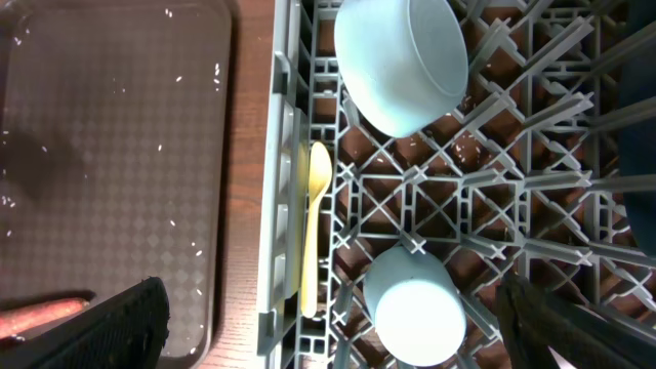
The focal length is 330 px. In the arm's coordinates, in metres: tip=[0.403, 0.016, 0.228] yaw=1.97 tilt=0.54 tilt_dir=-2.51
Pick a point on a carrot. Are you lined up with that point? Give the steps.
Carrot: pixel (18, 319)
Spot straight below the gripper: (358, 243)
Gap right in the image ≈ -0.356 m
Gap up in the image ≈ -0.087 m
Image right, in the arm's axes = (cos(yaw), sin(yaw)) = (cos(1.97), sin(1.97)) = (-0.389, 0.921)
Image up, in the arm's axes = (-sin(yaw), cos(yaw)) = (-0.921, -0.389)
Move = gap right × image right + gap up × image up = -0.356 × (-0.389, 0.921) + (-0.087) × (-0.921, -0.389) = (0.219, -0.294) m
New position = tip + move = (0.403, 0.016) + (0.219, -0.294) = (0.622, -0.278) m
Distance to move = √(0.219² + (-0.294)²) = 0.367 m
Lined up (within 0.02 m)? 0.367 ≥ 0.02, so no
